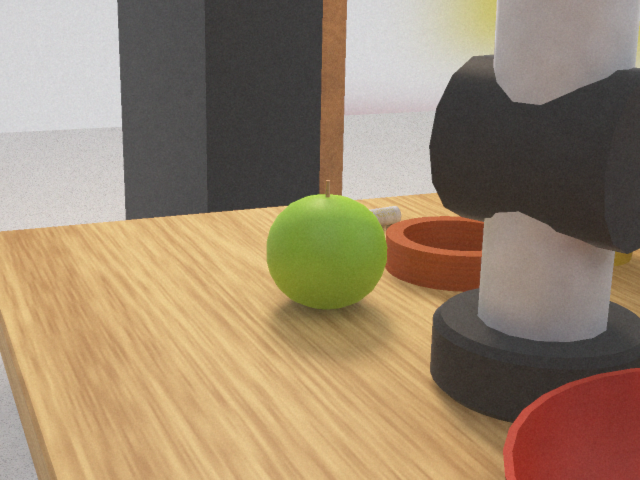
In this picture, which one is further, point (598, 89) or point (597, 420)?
point (598, 89)

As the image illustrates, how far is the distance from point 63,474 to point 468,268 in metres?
0.309

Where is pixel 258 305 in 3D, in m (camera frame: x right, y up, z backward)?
(-0.038, -0.040, -0.591)

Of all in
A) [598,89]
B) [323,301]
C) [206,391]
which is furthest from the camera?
[323,301]

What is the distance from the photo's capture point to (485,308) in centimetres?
47.1

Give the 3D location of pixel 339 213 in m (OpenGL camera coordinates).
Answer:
(0.011, 0.015, -0.560)

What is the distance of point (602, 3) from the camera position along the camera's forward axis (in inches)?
16.03

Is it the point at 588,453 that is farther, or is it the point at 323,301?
the point at 323,301

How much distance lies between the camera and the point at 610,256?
45.3 centimetres

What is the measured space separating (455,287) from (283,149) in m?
0.972

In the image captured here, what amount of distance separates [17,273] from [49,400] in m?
0.201

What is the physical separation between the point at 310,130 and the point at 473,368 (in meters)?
1.156

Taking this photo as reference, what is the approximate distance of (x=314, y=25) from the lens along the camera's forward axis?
5.023 feet

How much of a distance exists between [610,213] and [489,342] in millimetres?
83

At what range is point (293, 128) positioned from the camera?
61.56 inches

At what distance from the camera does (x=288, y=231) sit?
560 mm

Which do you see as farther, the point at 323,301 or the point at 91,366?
the point at 323,301

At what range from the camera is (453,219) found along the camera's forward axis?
702 millimetres

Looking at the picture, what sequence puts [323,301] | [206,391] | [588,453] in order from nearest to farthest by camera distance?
[588,453] → [206,391] → [323,301]

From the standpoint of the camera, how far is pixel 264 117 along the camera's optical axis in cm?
153.8

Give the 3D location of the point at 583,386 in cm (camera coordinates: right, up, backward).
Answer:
(10.0, -5.6, -36.6)

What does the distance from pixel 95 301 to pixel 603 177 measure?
1.069ft

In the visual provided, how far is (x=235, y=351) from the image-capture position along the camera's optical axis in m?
0.522
